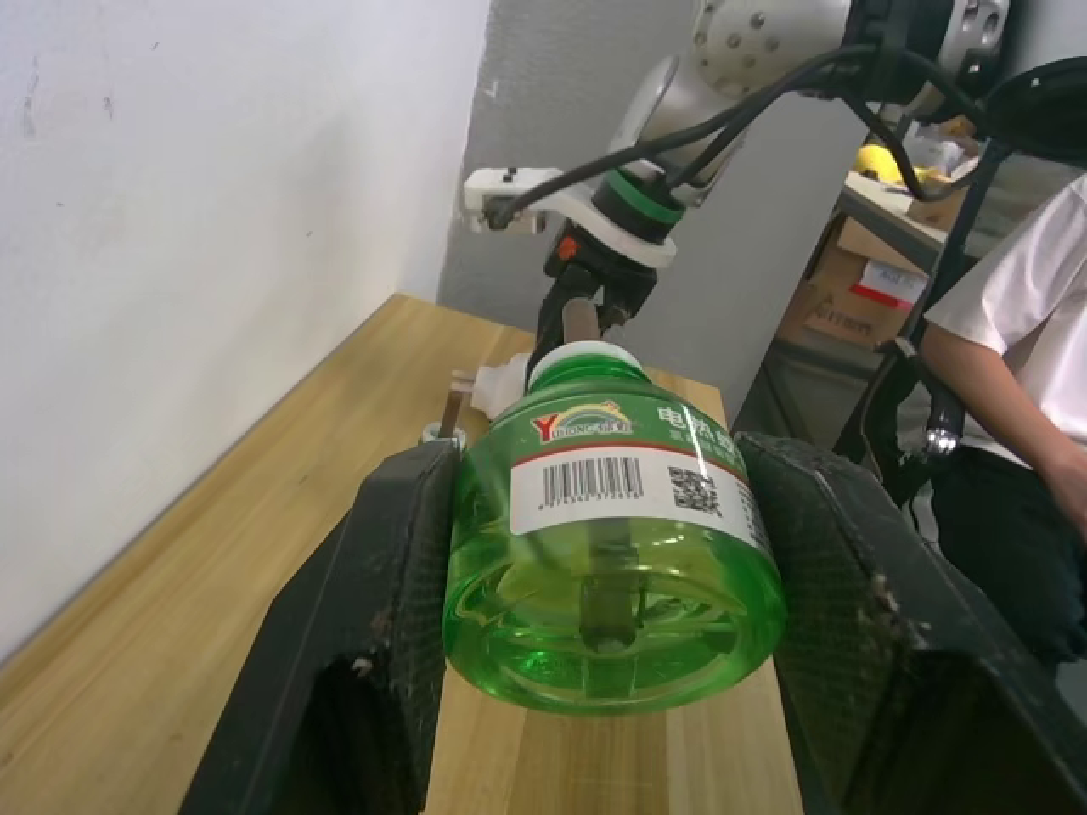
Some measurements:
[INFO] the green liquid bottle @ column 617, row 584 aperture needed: 3.6 cm
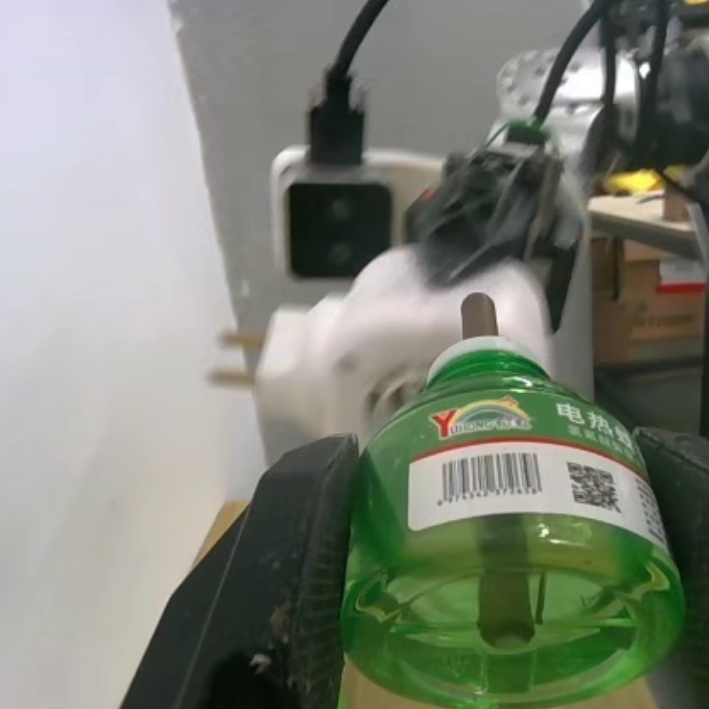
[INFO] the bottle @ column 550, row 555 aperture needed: 4.6 cm
